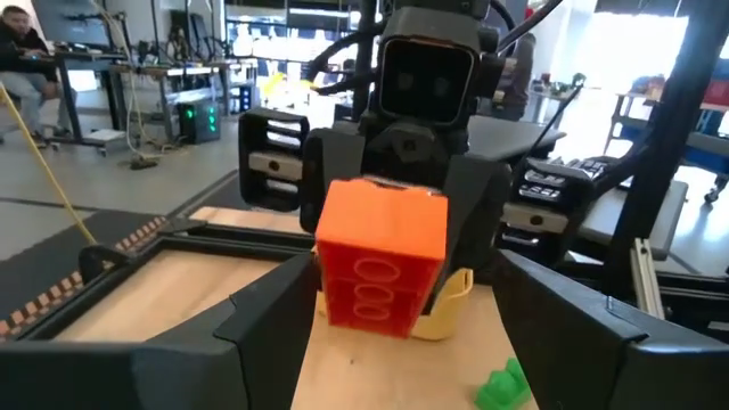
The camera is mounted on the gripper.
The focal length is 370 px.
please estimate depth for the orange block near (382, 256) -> 9.4 centimetres from the camera.
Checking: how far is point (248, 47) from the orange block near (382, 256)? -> 531.8 centimetres or so.
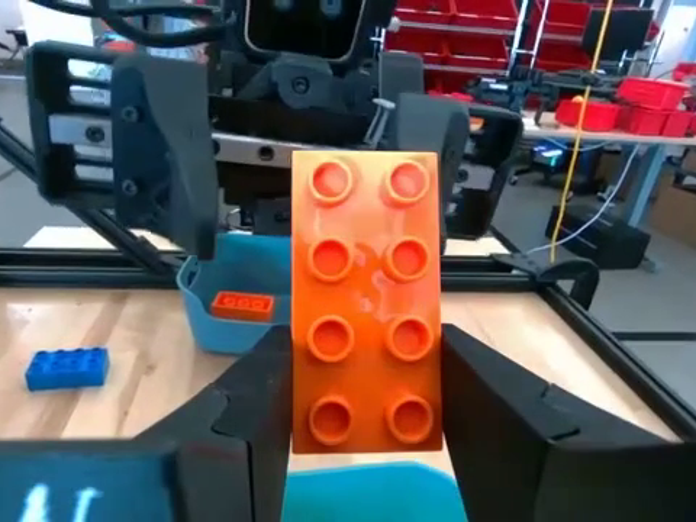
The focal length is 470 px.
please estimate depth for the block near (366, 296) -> 10.0 centimetres from the camera.
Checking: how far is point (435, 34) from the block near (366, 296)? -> 494.9 centimetres or so.
